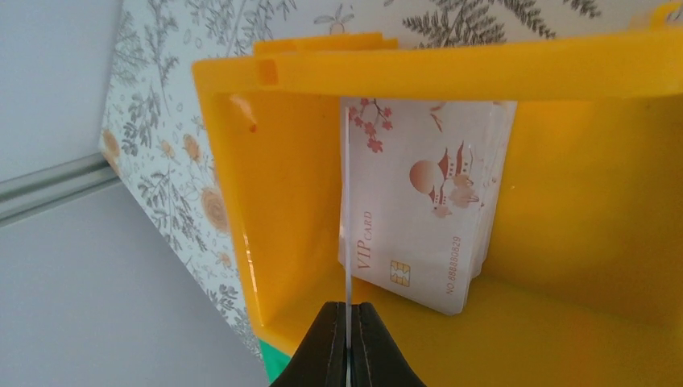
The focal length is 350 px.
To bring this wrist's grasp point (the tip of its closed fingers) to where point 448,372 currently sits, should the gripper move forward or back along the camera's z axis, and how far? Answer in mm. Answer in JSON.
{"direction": "forward", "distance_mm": 30}

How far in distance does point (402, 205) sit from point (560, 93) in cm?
7.6

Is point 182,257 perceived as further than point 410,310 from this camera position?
Yes

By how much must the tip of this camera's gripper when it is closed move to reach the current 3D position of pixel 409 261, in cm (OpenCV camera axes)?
(2.5, -0.7, 4.6)

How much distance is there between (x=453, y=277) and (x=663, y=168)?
0.080 meters

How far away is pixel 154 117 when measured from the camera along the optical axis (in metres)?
0.284

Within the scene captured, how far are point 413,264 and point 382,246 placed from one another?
0.014 metres

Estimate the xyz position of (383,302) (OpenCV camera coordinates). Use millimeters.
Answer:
(18, 49, 155)

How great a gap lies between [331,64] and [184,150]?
23.0 cm

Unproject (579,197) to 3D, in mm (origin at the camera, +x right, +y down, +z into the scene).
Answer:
(91, 2, 133)

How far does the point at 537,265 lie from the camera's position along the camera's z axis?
152 millimetres

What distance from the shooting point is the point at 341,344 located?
71mm

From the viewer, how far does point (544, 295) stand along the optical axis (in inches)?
6.07

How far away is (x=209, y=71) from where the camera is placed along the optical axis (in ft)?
0.352

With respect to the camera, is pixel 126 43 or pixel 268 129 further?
pixel 126 43

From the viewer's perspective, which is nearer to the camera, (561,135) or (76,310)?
(561,135)

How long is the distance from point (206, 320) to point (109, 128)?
22.8cm

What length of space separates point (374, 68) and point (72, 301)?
394mm

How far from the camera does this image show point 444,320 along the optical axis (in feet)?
0.476

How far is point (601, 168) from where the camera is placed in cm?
12.6

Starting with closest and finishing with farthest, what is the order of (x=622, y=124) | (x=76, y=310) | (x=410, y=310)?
1. (x=622, y=124)
2. (x=410, y=310)
3. (x=76, y=310)

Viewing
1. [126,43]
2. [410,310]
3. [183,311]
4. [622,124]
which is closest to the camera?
[622,124]

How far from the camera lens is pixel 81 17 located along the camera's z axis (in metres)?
0.242

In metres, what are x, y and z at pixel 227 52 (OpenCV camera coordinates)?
(-0.070, -0.084, 0.209)

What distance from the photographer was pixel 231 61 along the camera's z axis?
101 millimetres

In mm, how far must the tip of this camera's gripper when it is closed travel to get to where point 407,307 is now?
65

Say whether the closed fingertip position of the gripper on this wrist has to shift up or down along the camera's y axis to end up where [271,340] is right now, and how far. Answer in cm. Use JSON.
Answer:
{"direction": "down", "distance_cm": 3.1}
